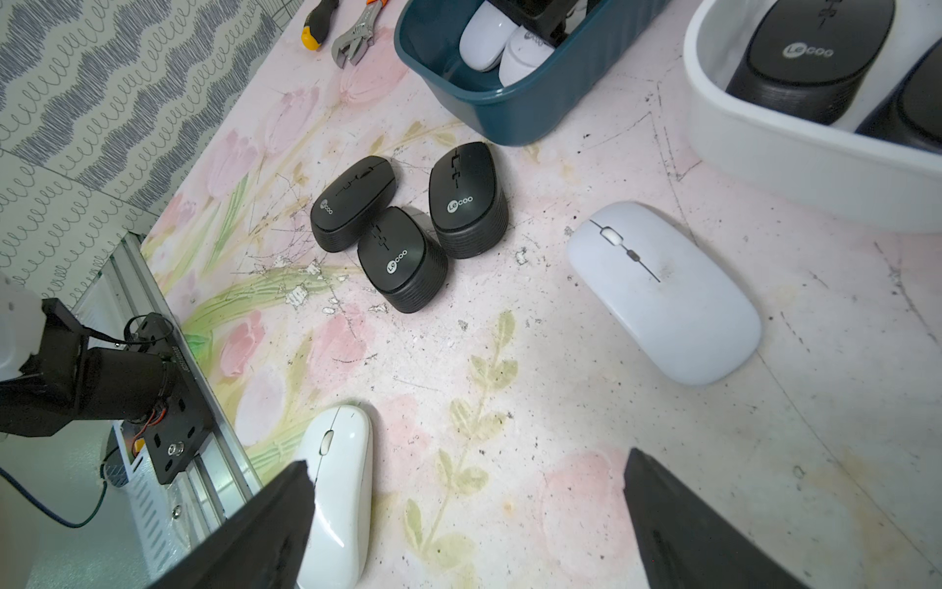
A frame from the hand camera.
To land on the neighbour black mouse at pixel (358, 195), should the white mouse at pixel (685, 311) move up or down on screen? up
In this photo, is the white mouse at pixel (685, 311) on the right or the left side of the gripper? right
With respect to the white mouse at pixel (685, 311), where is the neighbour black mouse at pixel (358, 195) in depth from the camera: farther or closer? farther
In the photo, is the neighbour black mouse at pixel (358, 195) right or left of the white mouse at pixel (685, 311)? left
